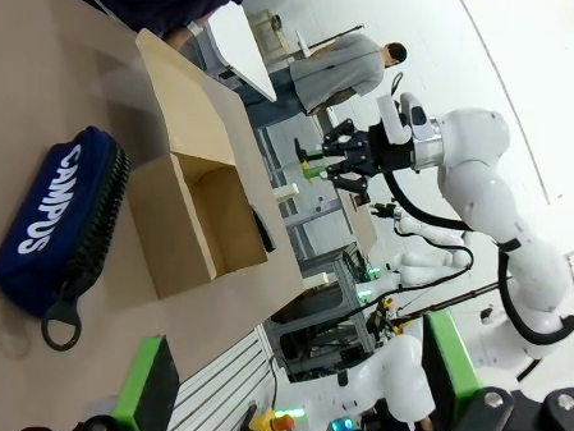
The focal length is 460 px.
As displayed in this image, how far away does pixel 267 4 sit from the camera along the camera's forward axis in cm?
442.0

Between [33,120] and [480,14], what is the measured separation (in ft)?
13.997

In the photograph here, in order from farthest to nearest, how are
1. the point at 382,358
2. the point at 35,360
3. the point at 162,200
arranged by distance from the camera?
the point at 382,358 > the point at 162,200 > the point at 35,360

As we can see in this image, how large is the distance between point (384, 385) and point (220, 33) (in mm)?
1120

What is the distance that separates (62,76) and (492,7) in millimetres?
4240

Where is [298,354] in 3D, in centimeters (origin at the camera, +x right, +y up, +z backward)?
(7.4, -90.9, -293.6)

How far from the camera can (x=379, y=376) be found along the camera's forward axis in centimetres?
103.5

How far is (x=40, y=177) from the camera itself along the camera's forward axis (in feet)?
1.455

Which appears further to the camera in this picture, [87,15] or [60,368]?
[87,15]

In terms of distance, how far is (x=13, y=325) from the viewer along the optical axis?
0.362m

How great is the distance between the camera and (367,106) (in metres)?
4.089

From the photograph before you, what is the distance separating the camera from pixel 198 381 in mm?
843

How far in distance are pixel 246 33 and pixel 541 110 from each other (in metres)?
3.150

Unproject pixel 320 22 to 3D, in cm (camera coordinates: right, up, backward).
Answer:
(32.4, 188.5, -426.2)

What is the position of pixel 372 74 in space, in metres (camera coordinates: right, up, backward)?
(0.542, 0.887, -2.806)

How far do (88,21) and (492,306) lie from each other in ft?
9.866

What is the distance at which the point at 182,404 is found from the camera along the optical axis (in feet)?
2.495

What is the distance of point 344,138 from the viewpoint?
77.2 cm

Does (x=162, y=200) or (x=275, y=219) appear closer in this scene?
(x=162, y=200)

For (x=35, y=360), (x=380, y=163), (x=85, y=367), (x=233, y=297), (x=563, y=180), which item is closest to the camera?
(x=35, y=360)

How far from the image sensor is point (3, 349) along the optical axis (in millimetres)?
341

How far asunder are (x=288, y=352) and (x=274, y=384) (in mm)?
1887

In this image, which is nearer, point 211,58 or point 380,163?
point 380,163
